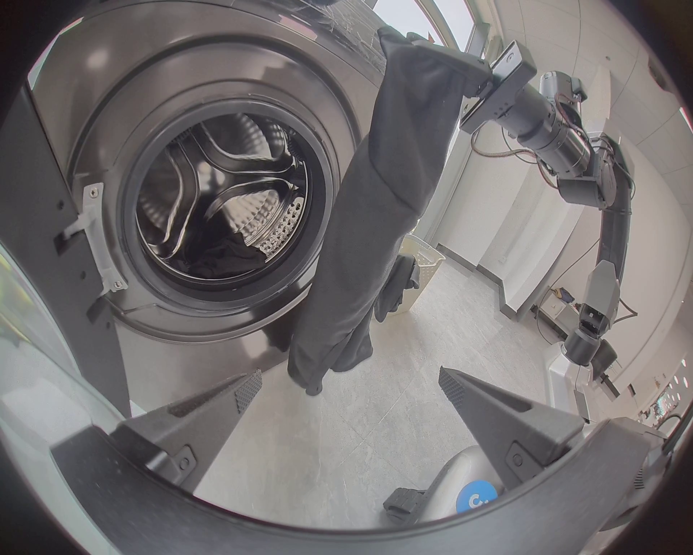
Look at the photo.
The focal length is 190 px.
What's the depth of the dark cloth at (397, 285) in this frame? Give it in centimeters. 67.9 cm.
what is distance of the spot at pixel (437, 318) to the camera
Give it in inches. I'd say 40.7 in.
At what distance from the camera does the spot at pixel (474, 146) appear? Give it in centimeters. 154.7 cm or so.
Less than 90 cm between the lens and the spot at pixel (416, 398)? yep
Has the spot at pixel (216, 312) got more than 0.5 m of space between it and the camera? nope
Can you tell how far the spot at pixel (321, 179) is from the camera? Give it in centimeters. That's 28.8 cm.
